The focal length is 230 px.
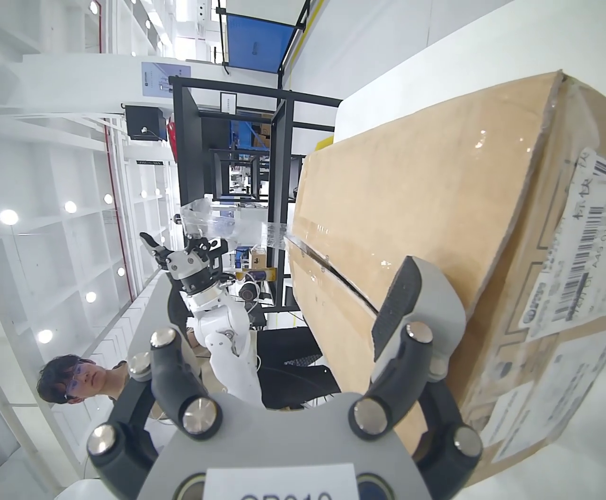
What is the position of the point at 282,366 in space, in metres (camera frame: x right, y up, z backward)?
(-0.044, -0.438, -0.859)

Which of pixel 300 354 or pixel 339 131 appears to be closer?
pixel 339 131

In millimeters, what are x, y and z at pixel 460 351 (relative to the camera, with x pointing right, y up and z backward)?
(78, -47, -102)

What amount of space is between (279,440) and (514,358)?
0.115 meters

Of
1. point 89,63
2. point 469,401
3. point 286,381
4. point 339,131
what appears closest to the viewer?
point 469,401

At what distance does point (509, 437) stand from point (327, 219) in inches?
8.09

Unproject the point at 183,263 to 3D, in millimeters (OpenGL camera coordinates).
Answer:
(-212, -26, -440)

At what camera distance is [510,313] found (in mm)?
87

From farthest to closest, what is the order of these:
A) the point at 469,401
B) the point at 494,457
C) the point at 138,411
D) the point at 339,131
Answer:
the point at 339,131, the point at 494,457, the point at 469,401, the point at 138,411

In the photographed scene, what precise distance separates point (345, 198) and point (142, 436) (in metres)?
0.186

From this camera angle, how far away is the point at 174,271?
439 millimetres

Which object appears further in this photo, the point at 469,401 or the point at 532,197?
the point at 469,401

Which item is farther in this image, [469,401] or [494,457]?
[494,457]

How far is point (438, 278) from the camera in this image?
0.273 feet

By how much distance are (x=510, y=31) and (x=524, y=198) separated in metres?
0.264

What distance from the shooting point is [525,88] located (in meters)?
0.071

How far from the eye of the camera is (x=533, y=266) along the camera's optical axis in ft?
0.269

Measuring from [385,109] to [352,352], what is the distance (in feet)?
1.402

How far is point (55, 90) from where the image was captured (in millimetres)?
2720

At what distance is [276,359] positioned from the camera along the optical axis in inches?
34.00

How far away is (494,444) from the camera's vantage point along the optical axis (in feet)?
0.407

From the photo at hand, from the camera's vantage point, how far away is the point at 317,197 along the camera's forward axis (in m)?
0.260

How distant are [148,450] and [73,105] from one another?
4540 mm
